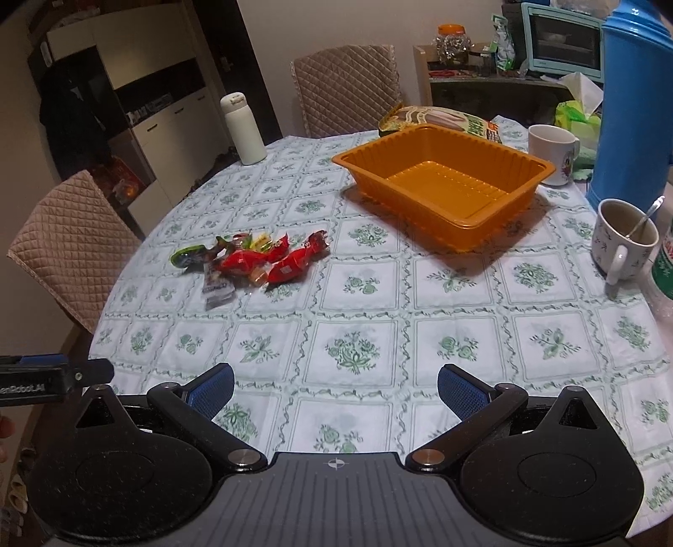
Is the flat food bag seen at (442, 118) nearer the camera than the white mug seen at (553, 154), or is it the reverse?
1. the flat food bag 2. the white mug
2.

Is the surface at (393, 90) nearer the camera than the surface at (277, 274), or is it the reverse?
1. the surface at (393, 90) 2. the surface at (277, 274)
2.

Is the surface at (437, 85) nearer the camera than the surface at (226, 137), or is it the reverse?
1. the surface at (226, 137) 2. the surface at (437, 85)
2.

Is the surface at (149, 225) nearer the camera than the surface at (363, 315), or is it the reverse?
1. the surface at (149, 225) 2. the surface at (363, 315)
2.

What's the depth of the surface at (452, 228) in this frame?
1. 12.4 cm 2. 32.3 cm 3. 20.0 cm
2.

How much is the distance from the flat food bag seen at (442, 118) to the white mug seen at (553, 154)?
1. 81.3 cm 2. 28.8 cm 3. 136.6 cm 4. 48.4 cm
2.

